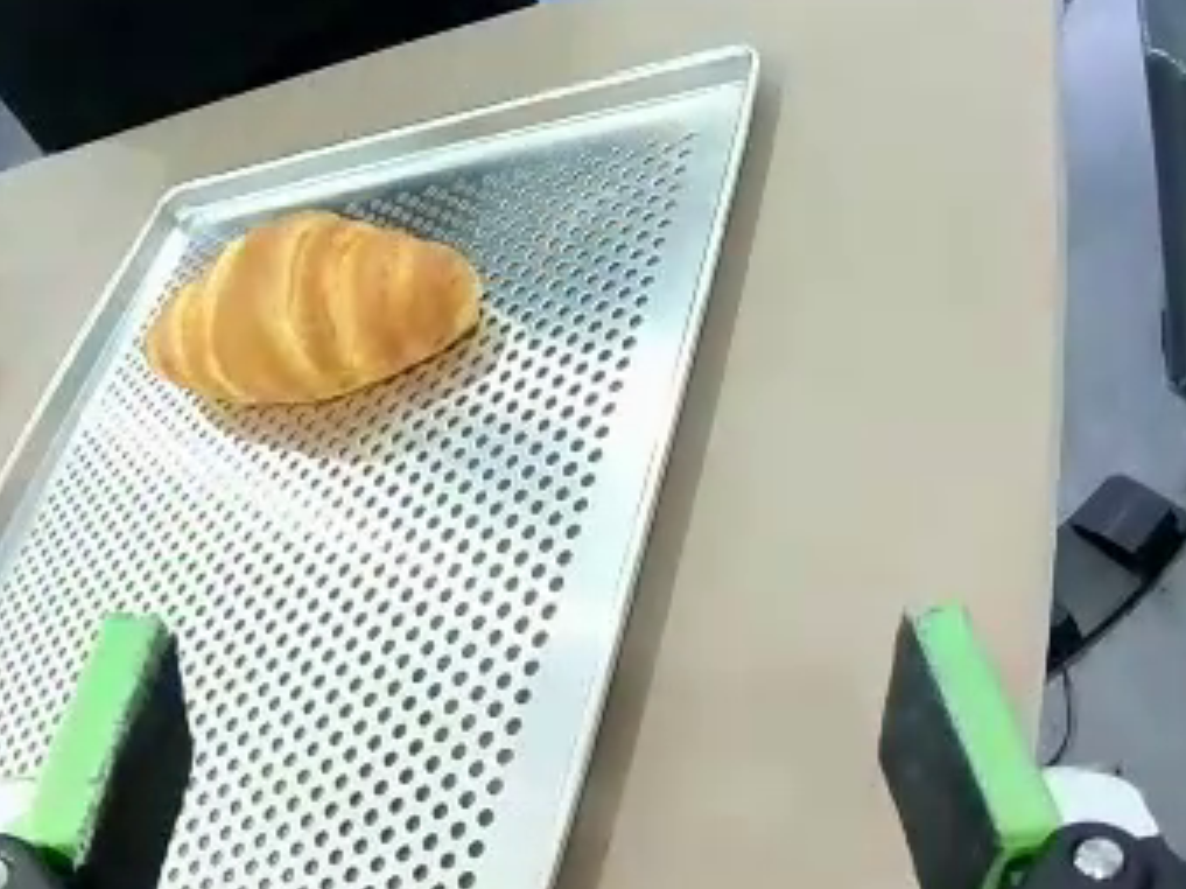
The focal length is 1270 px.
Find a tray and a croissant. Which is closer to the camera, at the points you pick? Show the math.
Tray: at (460, 642), depth ≈ 33.2 cm
Croissant: at (309, 309), depth ≈ 40.6 cm
Depths: 33.2 < 40.6
Closer: tray
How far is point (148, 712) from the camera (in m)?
0.119
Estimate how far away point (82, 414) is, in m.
0.511
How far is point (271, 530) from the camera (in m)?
0.402
